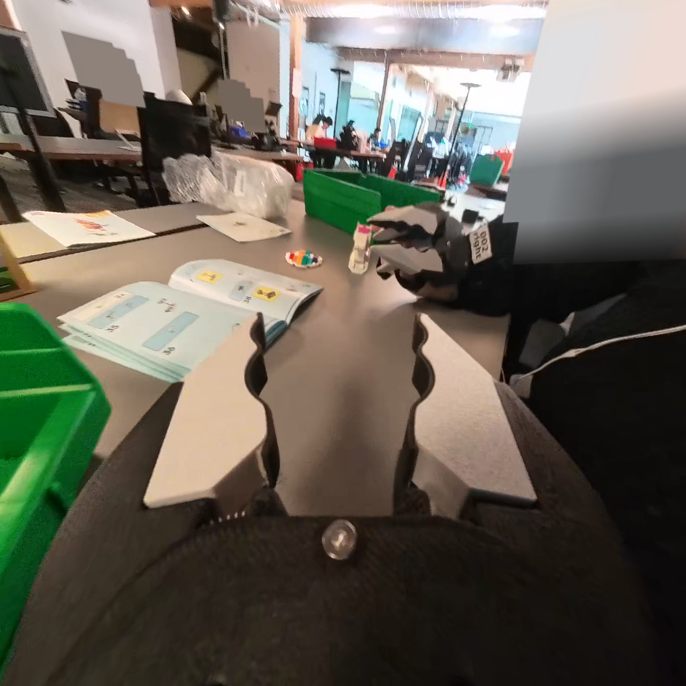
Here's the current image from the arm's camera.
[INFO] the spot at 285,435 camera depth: 22.0 cm
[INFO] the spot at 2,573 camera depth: 10.3 cm
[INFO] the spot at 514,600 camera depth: 4.3 cm
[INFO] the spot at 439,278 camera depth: 33.5 cm
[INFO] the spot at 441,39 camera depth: 472.0 cm
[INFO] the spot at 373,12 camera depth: 479.0 cm
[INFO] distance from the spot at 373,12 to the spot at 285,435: 722.4 cm
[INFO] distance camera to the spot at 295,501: 18.2 cm
